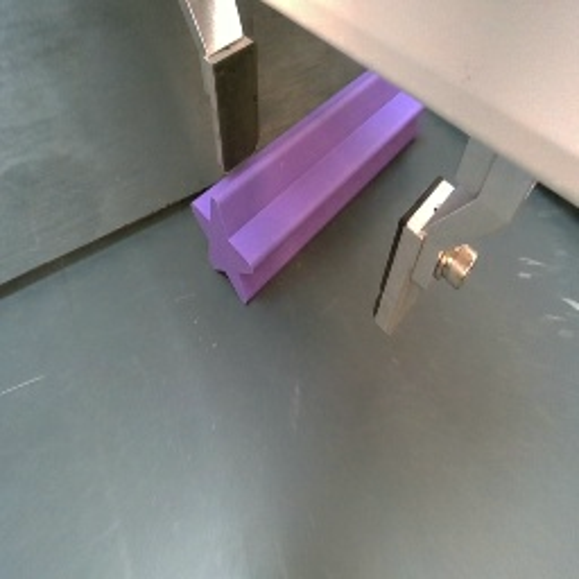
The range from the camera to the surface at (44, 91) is 17 cm.
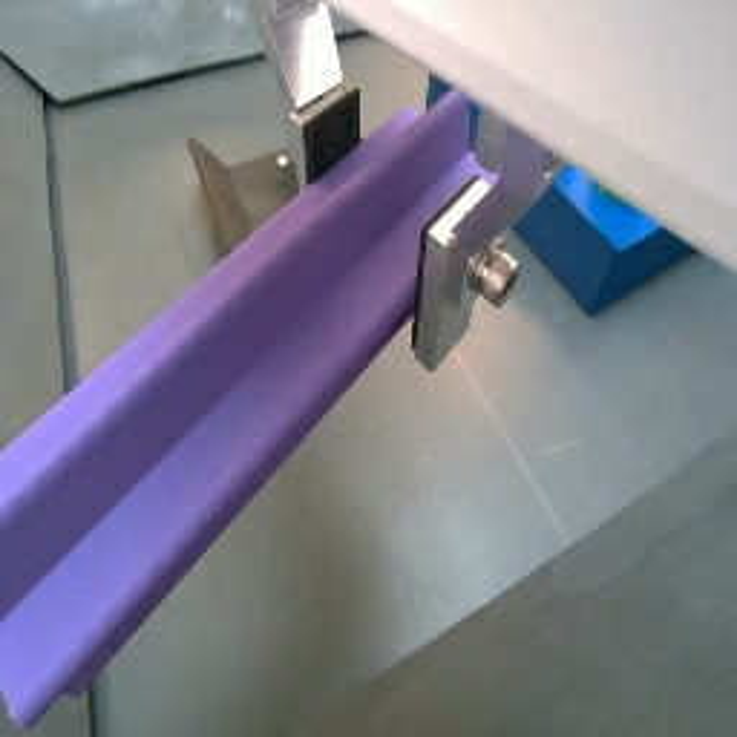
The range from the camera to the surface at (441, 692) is 19 cm.
